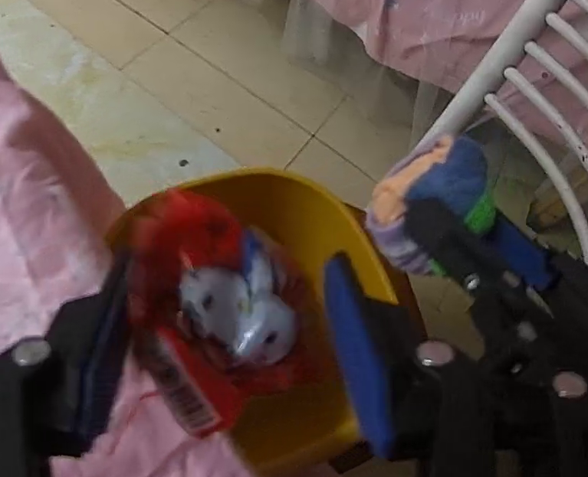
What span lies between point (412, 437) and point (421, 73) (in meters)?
1.108

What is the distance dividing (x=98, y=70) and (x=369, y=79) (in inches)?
28.10

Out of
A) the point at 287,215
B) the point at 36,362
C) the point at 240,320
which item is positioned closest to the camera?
the point at 36,362

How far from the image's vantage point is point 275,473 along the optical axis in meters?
0.277

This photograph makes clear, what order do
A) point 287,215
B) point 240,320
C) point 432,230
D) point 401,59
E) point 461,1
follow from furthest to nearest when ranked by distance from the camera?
point 401,59 → point 461,1 → point 287,215 → point 432,230 → point 240,320

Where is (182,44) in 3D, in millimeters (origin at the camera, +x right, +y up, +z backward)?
(-299, 527, -1183)

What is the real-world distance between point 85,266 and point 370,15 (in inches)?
39.47

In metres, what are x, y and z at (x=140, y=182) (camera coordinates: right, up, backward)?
(-0.344, 0.121, -1.019)

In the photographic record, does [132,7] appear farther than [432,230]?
Yes

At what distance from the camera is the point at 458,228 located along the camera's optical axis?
167 mm

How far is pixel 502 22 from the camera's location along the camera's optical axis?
2.932ft

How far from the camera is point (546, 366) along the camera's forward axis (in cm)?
11.7

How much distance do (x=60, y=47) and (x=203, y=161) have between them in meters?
0.523

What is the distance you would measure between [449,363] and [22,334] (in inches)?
6.92

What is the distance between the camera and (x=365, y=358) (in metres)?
0.088

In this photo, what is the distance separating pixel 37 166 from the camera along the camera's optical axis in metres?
0.208

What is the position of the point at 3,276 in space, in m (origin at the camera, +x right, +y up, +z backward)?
(-0.131, -0.022, -0.187)

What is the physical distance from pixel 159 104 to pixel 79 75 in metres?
0.235

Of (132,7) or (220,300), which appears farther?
(132,7)

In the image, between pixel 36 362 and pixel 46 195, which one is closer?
pixel 36 362

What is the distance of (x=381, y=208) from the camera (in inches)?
7.40

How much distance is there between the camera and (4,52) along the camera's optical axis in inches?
40.57

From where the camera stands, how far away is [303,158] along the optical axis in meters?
1.152
